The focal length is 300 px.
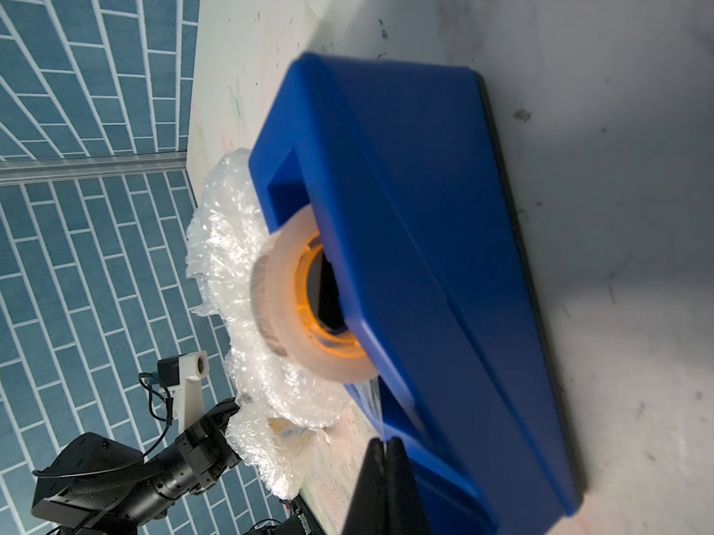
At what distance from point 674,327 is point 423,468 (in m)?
0.086

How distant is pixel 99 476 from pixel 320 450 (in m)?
0.232

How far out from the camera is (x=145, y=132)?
644 mm

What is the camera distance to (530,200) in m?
0.099

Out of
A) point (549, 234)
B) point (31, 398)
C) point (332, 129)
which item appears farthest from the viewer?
point (31, 398)

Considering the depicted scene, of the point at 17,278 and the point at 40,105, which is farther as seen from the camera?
the point at 17,278

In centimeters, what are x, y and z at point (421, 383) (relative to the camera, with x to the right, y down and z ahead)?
(1.8, 2.9, 8.0)

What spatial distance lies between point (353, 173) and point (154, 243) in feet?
2.707

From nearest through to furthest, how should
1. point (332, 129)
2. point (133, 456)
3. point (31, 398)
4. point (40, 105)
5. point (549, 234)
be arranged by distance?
point (332, 129)
point (549, 234)
point (133, 456)
point (40, 105)
point (31, 398)

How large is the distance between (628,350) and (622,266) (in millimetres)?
24

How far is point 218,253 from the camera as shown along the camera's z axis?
0.160m

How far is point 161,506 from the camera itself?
35.3 centimetres

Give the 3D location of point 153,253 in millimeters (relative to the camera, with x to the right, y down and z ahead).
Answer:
(-479, -30, 748)

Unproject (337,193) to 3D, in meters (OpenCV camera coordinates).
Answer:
(-0.005, -0.017, 0.075)

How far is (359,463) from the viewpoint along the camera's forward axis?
0.956 ft

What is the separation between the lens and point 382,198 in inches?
3.12

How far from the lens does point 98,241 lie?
697 millimetres

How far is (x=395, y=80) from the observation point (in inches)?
3.33

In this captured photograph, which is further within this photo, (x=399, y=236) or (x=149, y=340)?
(x=149, y=340)

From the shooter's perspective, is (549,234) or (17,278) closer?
(549,234)

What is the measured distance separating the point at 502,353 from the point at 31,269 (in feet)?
2.883

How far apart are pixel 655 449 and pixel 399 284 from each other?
0.091m

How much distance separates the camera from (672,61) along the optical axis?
0.216 feet
